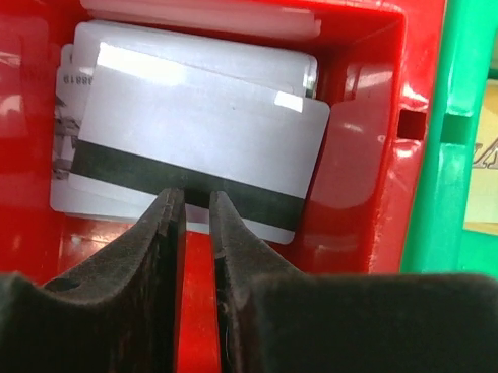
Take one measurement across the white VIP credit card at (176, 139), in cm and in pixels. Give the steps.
Physical size ≈ 8.5 cm
Edges: (84, 114), (310, 176)
Apparent size = √((310 - 84)² + (176 - 114)²) = 234 px
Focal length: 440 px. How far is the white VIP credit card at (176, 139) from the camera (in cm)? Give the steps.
Distance from the camera = focal length · physical size / apparent size = 440 · 8.5 / 234 = 16.0 cm
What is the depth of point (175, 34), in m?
0.158
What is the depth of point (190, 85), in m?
0.158
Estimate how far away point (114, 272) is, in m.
0.079
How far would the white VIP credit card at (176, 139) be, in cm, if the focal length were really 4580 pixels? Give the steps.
Distance from the camera = focal length · physical size / apparent size = 4580 · 8.5 / 234 = 166.4 cm
